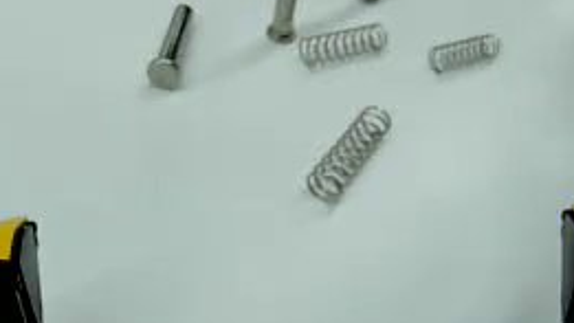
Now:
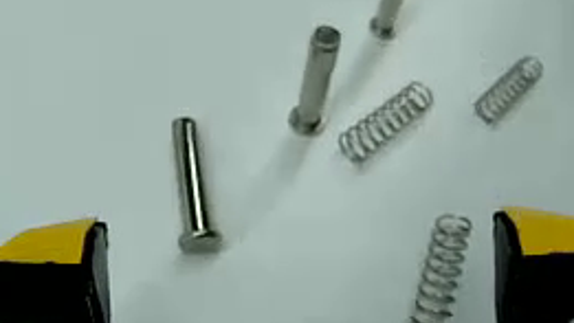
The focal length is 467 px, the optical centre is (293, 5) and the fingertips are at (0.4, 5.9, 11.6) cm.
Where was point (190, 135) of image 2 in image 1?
[184, 14]
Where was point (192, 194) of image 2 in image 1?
[172, 43]
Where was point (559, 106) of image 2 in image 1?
[514, 79]
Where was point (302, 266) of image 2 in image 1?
[239, 117]
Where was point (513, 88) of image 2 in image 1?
[468, 53]
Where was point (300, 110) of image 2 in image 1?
[275, 23]
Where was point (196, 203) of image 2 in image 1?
[170, 45]
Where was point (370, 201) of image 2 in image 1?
[311, 90]
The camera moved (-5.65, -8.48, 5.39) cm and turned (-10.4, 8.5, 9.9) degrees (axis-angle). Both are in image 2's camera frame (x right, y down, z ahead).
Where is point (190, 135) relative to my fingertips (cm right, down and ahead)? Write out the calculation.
In image 1: (184, 14)
Lens distortion: small
With the camera's turn undone = (184, 14) rotated by (10.4, -8.5, -9.9) degrees = (102, -47)
Parallax in y = -47 - 135 = -182 px
Pixels from centre = -47 - 5 = -52 px
Depth = (focal length · move down - pixels from centre · move ahead) / parallax = (467 · (-8.48) - (-52) · 5.39) / (-182) = (-3960.16 - (-280.28)) / (-182) = -3679.88 / (-182) = 20.2 cm
Right of the camera ≈ -4.6 cm
Down from the camera ≈ 5.9 cm
Offset = (right, down, depth) - fingertips = (-4.6, 5.9, 20.2) - (0.4, 5.9, 11.6) = (-5.0, 0.0, 8.6) cm
Would closing now pinch that exact spot? no
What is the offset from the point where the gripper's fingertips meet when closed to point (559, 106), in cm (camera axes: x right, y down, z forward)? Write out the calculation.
In image 1: (514, 79)
Lens distortion: too large to triangulate
Estimated depth ≈ 24.2 cm
Right of the camera ≈ 15.9 cm
Down from the camera ≈ 6.1 cm
Offset = (right, down, depth) - fingertips = (15.9, 6.1, 24.2) - (0.4, 5.9, 11.6) = (15.5, 0.2, 12.6) cm
Would closing now pinch that exact spot? no
